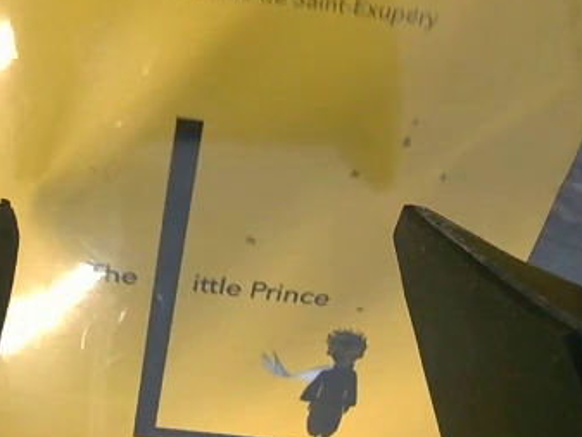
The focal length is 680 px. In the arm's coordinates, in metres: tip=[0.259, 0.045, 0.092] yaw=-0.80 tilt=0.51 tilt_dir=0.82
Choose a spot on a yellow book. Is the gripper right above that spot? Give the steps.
Yellow book: at (208, 71)
Where the gripper would land: (207, 198)
Offset right in the image ≈ 0.001 m
Offset up in the image ≈ 0.033 m
Image right, in the arm's axes = (cos(yaw), sin(yaw)) = (cos(-0.80), sin(-0.80)) = (0.697, -0.717)
Image up, in the arm's axes = (-sin(yaw), cos(yaw)) = (0.717, 0.697)
Move = offset right * image right + offset up * image up = 0.001 * (0.697, -0.717) + 0.033 * (0.717, 0.697) = (0.024, 0.022) m
New position = tip + move = (0.259, 0.045) + (0.024, 0.022) = (0.283, 0.067) m
Distance to move = sqrt(0.024^2 + 0.022^2) = 0.033 m
Lined up (within 0.02 m)? 0.033 >= 0.02, so no
